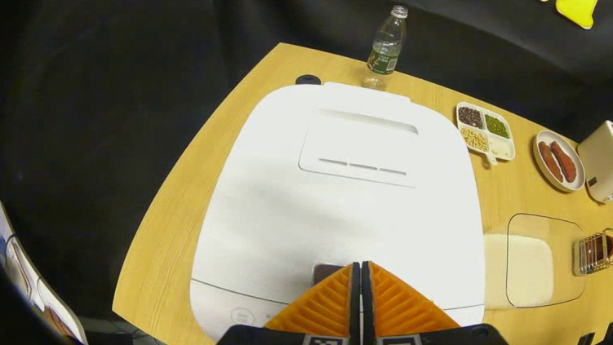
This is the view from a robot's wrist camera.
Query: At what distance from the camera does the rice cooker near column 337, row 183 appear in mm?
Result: Roughly 193 mm.
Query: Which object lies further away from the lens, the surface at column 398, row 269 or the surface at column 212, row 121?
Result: The surface at column 212, row 121.
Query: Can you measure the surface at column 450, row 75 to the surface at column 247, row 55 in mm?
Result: Roughly 577 mm.
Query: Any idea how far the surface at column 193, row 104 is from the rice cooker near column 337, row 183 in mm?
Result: Roughly 678 mm.
